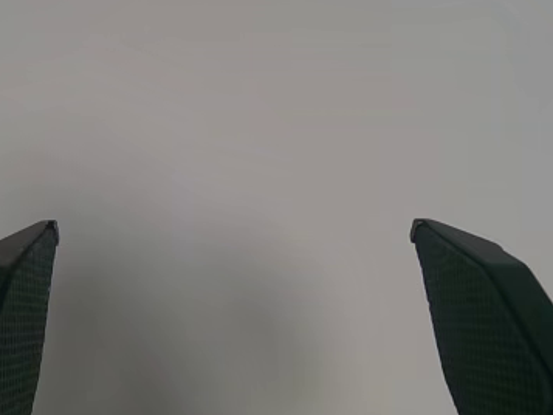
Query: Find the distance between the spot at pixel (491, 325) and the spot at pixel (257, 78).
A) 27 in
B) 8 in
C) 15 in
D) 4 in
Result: B
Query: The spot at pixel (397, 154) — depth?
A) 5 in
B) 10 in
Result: B
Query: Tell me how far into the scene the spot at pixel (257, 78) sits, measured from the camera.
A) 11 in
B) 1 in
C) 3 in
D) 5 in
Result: A
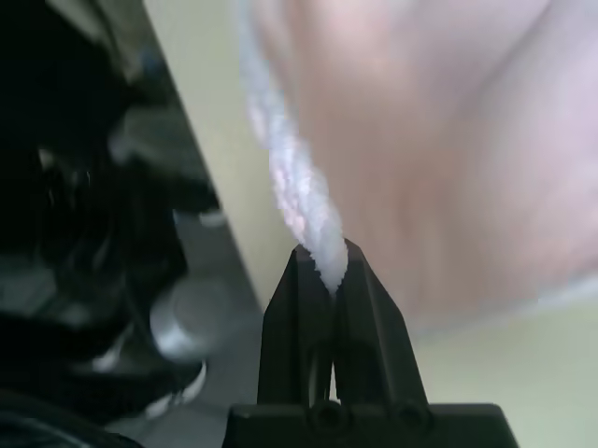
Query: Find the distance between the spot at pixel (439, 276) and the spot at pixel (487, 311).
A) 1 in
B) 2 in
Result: A
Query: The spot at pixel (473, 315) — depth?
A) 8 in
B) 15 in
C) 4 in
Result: A
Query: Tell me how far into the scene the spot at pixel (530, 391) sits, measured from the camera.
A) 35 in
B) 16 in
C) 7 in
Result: C
